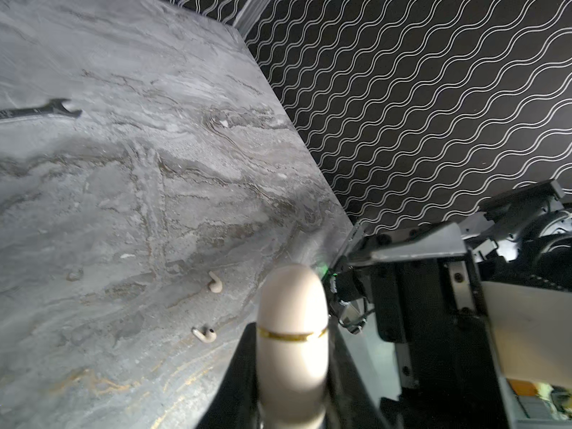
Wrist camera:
**Question:** Range to the spot at [544, 157]?
[A] 51.9 centimetres [B] 26.1 centimetres [C] 13.1 centimetres
**Answer:** A

**Question:** Of the spot at [16, 296] and the spot at [240, 284], is the latter farther from the camera?
[A] Yes [B] No
**Answer:** A

**Question:** camera to the spot at [24, 315] distance pls
[A] 40.3 centimetres [B] 23.5 centimetres
**Answer:** B

**Question:** Could you estimate how far the spot at [207, 121] is from the camera?
[A] 182.7 centimetres [B] 95.4 centimetres [C] 49.8 centimetres
**Answer:** C

**Question:** How far is the spot at [255, 278] from me, looking through this camera?
[A] 42.8 centimetres [B] 28.7 centimetres [C] 19.2 centimetres [D] 64.0 centimetres
**Answer:** A

**Question:** Check: the spot at [403, 196] nearer than 150 centimetres to camera?
[A] Yes [B] No
**Answer:** A

**Question:** Could you work out the distance between the spot at [207, 121] and the spot at [255, 278]?
[A] 31.3 centimetres [B] 58.2 centimetres
**Answer:** A

